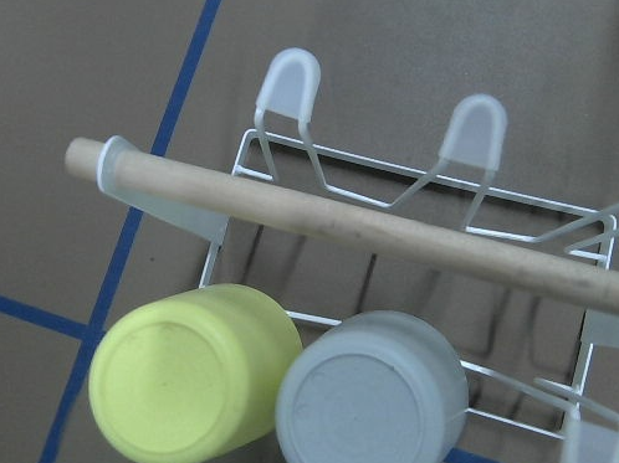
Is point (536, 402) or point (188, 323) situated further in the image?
point (536, 402)

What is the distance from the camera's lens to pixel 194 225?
0.293 m

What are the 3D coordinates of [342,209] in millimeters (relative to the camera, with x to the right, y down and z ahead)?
(10, -7, 182)

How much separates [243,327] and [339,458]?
2.19 inches

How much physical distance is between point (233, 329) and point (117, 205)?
0.203 metres

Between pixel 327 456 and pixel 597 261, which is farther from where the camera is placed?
pixel 597 261

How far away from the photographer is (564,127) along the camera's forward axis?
0.354m

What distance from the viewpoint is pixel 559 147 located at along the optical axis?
353 mm

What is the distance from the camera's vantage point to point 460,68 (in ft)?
1.199

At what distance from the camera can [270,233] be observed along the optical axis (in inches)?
14.09

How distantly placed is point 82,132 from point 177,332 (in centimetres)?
23.6

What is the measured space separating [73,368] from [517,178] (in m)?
0.299

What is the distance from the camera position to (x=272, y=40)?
37.9cm

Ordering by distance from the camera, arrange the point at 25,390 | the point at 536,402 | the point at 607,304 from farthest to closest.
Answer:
1. the point at 25,390
2. the point at 536,402
3. the point at 607,304

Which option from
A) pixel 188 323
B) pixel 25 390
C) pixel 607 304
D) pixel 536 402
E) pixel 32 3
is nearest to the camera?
pixel 607 304

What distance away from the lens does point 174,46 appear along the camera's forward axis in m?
0.384

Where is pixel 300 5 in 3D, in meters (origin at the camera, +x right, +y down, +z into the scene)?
(-0.006, -0.149, 0.381)

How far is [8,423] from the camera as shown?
35.8 centimetres

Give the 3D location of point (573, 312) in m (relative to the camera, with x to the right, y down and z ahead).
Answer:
(0.156, 0.048, 0.338)

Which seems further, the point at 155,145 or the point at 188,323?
the point at 155,145

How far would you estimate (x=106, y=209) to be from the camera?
37.2 cm

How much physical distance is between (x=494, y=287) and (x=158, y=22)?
277mm

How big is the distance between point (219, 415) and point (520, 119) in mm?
266
